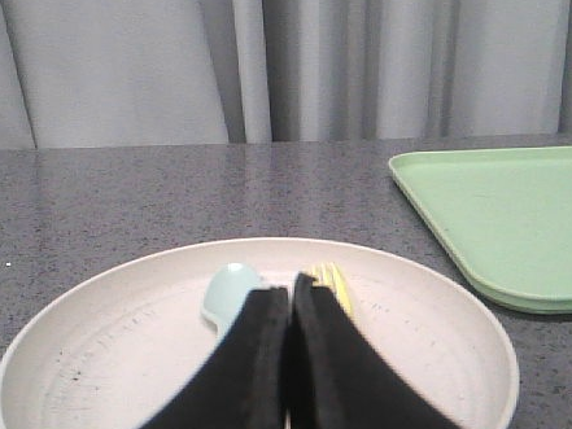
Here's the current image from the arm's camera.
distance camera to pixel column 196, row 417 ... 7 cm
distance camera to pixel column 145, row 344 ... 30 cm
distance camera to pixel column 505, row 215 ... 44 cm
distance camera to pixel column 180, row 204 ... 49 cm
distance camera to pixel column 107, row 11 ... 59 cm
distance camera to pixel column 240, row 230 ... 44 cm
